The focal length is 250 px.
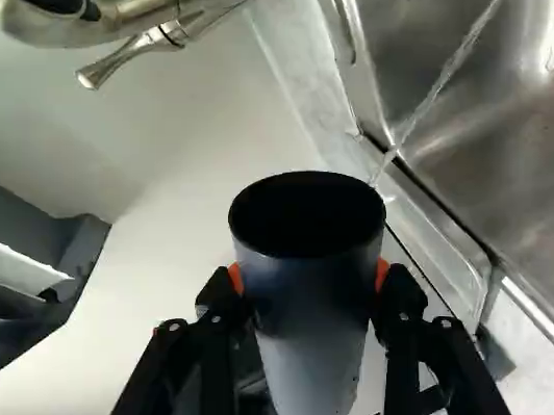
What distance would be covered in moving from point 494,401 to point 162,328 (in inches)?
5.57

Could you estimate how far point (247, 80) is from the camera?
1.363 ft

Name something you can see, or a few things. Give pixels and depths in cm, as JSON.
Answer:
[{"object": "thin stream", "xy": [455, 61], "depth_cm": 27.8}]

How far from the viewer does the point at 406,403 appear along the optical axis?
82mm

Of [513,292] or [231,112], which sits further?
[231,112]

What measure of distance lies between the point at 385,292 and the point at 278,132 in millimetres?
405

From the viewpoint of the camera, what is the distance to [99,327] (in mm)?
763

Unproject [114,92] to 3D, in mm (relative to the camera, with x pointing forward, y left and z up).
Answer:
(399, 237, 170)

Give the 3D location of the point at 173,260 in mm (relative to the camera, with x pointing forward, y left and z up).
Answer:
(645, 250, -130)

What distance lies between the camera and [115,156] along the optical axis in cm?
46.1

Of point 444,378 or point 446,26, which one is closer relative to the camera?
point 444,378

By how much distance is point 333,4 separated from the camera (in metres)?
0.261

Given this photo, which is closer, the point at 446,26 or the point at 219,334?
the point at 219,334

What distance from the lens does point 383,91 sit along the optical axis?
0.302m

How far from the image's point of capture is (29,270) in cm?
34.7

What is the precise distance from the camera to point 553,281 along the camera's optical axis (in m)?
0.183

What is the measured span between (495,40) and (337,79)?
0.692 ft

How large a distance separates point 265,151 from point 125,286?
0.501m
